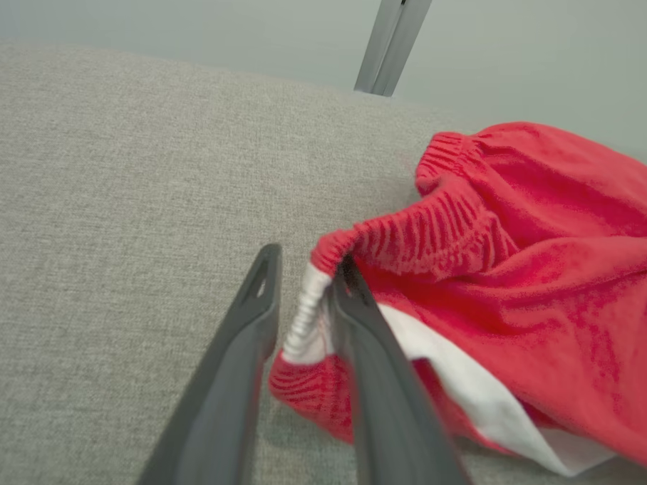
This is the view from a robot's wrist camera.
Operator: Is the point at <397, 149> in excess of 10 centimeters from the lens?
Robot: yes
Operator: Is the point at <161, 105> in excess of 52 centimeters from the lens?
Robot: no
Operator: Is the point at <47, 478> in excess of 6.1 centimeters from the lens?
Robot: yes
Operator: Is the point at <56, 211> in excess of 30 centimeters from the lens?
Robot: no
Operator: Is the point at <611, 159> in excess of 9.1 centimeters from the lens?
Robot: yes
Operator: Is the point at <566, 13> in excess of 20 centimeters from the lens?
Robot: yes
